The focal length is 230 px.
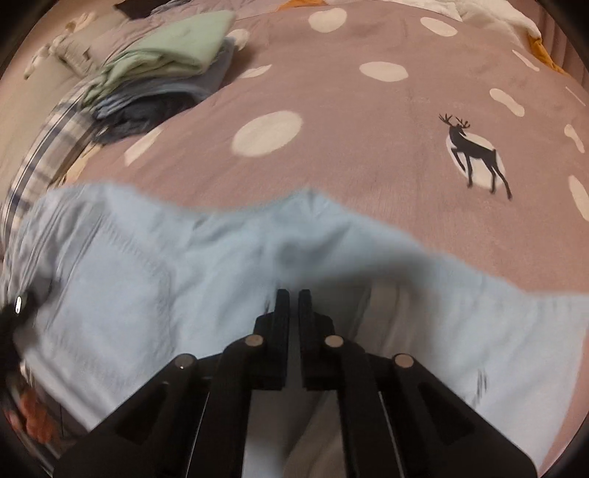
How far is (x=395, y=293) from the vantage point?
0.369 ft

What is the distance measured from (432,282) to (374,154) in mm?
113

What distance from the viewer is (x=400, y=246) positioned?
122mm

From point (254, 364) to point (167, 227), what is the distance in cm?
12.8

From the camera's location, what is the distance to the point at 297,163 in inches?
7.04

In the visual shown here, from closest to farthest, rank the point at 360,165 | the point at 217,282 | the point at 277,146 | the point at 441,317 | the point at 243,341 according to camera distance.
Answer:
the point at 243,341
the point at 441,317
the point at 217,282
the point at 360,165
the point at 277,146

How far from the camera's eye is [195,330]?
0.391 ft

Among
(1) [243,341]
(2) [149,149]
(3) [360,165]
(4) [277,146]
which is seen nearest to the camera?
(1) [243,341]

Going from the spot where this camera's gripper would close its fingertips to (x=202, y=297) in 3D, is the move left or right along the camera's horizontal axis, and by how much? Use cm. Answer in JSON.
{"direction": "left", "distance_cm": 5.8}

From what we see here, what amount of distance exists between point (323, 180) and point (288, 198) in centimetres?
3.4

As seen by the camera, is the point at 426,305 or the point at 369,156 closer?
the point at 426,305

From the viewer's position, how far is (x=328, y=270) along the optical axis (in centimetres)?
12.4

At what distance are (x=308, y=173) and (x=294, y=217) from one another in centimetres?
5.1

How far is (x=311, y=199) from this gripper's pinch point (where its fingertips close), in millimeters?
66

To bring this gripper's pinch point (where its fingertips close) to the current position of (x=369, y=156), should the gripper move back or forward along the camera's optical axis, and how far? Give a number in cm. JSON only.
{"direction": "forward", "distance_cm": 4.0}

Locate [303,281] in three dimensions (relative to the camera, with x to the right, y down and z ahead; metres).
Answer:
(0.004, 0.023, 0.124)

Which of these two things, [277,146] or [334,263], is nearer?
[334,263]

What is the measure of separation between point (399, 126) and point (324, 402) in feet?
0.747

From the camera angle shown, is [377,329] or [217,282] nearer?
[377,329]

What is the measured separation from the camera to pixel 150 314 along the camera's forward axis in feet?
0.406

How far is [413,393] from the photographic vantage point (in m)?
0.049

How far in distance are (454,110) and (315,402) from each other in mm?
305

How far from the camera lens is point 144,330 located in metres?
0.120

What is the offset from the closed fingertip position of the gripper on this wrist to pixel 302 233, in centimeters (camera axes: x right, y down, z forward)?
(0.3, -4.0, 0.3)

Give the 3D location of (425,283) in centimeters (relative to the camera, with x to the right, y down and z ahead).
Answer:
(7.3, 2.5, 11.1)

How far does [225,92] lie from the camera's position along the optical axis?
26.1 cm

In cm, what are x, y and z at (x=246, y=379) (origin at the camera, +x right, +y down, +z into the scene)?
(-1.6, 4.4, 6.0)
